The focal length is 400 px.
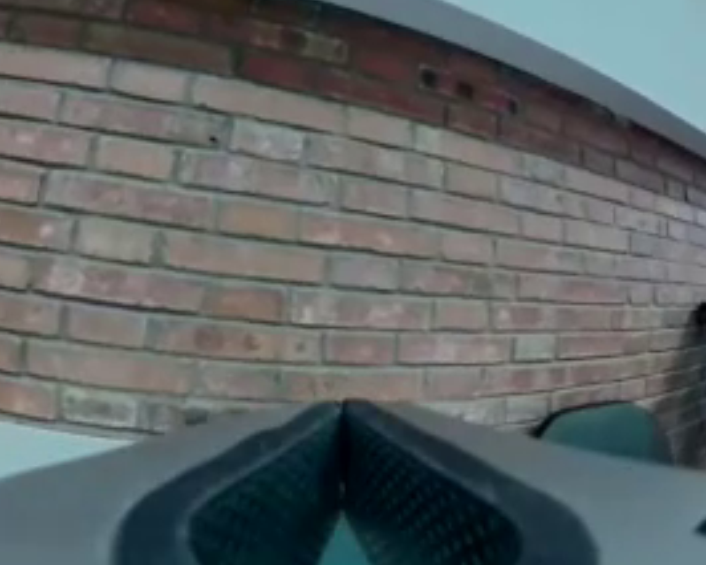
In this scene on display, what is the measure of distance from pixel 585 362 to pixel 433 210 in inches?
19.21

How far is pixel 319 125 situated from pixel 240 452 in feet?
1.803

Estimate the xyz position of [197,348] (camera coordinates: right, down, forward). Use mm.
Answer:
(-209, 94, 528)

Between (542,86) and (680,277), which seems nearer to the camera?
(542,86)

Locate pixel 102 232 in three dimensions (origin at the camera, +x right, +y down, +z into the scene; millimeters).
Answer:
(-330, -57, 472)

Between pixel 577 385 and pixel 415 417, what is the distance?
0.845 metres

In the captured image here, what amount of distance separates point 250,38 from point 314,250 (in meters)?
0.336

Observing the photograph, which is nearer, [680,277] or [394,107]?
[394,107]

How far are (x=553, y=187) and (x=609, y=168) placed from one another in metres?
0.204

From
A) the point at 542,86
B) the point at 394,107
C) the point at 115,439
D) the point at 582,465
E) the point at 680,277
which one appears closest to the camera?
the point at 582,465

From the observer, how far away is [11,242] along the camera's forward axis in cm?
42.9

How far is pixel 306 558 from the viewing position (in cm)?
10.0

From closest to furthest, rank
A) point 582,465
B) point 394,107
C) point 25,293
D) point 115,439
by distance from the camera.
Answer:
point 582,465, point 25,293, point 115,439, point 394,107

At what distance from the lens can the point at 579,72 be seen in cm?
61.2

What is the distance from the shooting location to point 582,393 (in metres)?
0.801

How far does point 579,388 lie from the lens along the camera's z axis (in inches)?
31.32

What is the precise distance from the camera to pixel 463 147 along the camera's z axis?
25.71 inches

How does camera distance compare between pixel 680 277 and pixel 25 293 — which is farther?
pixel 680 277

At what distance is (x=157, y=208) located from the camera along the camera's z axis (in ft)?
1.622

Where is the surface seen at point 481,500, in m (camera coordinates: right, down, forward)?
(0.023, 0.040, 0.070)

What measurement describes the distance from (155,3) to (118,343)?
49.2 centimetres

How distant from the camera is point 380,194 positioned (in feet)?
1.986

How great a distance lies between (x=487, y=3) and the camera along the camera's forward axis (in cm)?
49.8
